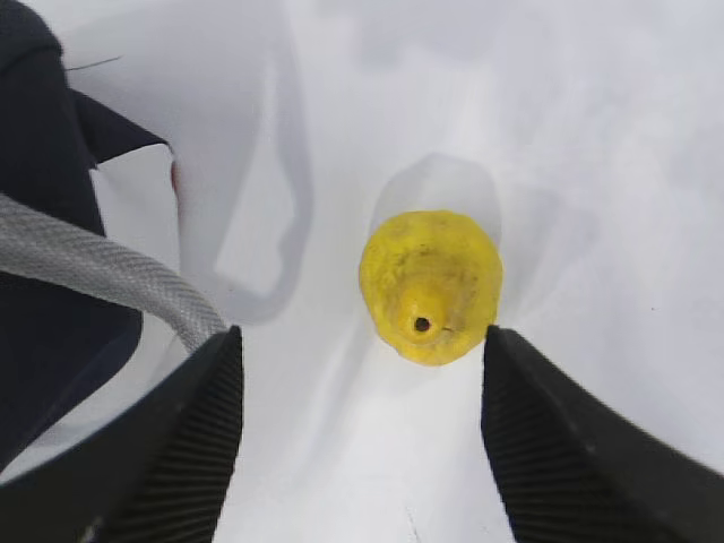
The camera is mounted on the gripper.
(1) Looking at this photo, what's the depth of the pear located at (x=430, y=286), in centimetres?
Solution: approx. 21.9 centimetres
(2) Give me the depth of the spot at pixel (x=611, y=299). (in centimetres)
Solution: approx. 29.2 centimetres
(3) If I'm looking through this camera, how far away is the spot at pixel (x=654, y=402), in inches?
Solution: approx. 11.3 inches
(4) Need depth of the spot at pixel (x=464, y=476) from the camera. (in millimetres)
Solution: approx. 289 millimetres
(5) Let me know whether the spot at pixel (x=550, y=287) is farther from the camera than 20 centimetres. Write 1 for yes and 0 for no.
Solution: 1
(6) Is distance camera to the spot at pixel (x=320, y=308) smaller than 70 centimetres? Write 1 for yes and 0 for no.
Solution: 1
